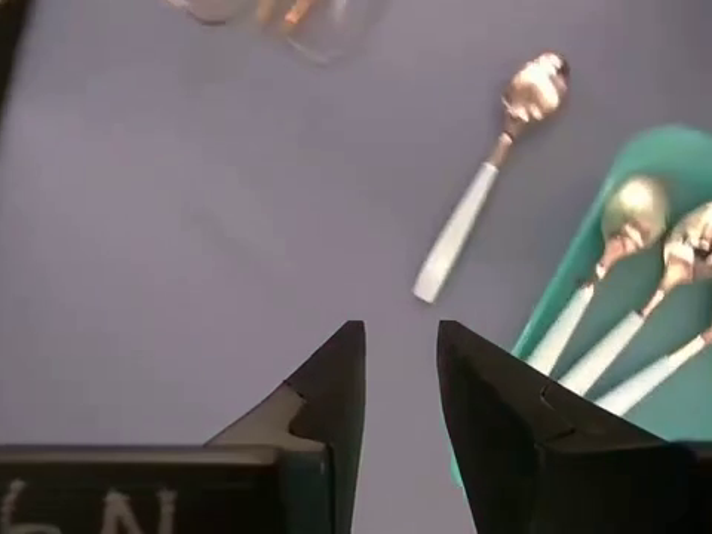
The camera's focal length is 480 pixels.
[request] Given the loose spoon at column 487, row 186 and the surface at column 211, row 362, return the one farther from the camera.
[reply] The surface at column 211, row 362 is the farther one.
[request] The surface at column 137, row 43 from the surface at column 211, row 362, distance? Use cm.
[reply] My estimate is 25.1 centimetres.
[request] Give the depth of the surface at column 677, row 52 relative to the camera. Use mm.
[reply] Its depth is about 235 millimetres.
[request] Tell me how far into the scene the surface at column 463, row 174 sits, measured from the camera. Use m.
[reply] About 0.281 metres from the camera.
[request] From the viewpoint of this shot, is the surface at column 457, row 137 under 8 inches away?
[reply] no
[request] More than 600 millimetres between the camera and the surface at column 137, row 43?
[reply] no
